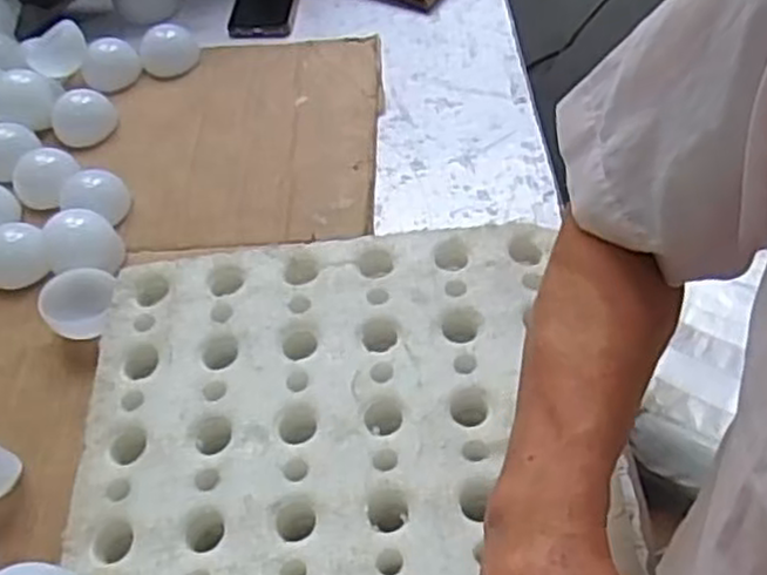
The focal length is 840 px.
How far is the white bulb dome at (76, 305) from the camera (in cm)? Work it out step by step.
Endpoints: (37, 303), (112, 303)
Real span ≈ 6.6 cm
Span in pixels = 112 − 37 = 75 px
Depth = focal length × real span / span in pixels = 840 × 6.6 / 75 = 73.9 cm
